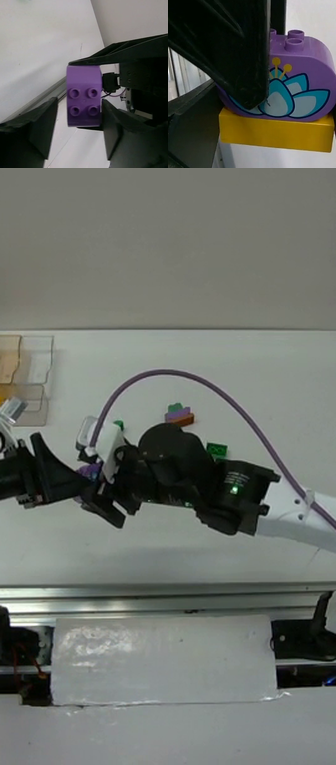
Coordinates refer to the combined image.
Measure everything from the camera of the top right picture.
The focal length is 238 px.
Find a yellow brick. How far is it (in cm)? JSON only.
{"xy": [276, 129], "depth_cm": 12.7}
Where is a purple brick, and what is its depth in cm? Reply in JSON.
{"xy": [300, 81], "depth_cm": 11.6}
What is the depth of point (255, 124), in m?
0.13
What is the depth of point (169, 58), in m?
0.42
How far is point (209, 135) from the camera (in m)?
0.11
